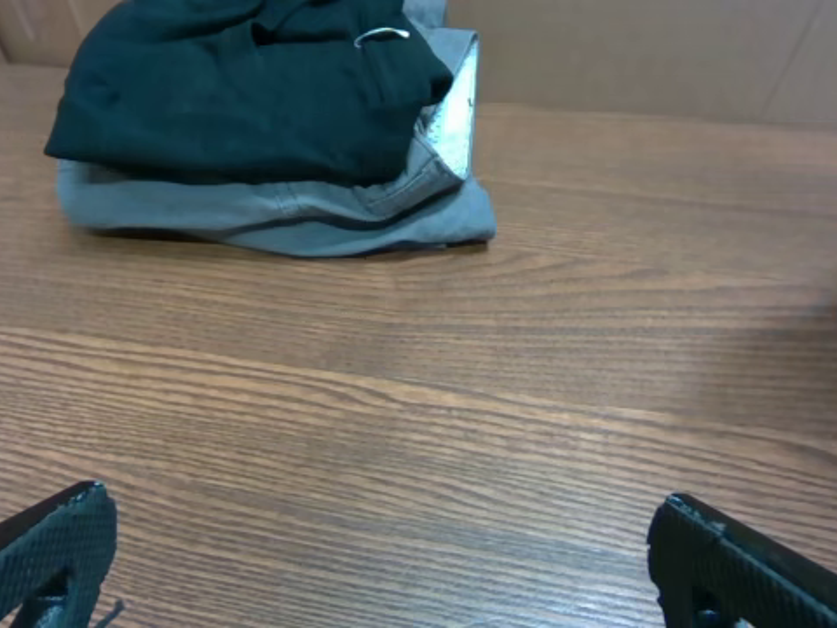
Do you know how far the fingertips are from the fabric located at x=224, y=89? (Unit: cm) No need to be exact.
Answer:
The gap between the jaw tips and the fabric located at x=224, y=89 is about 30 cm.
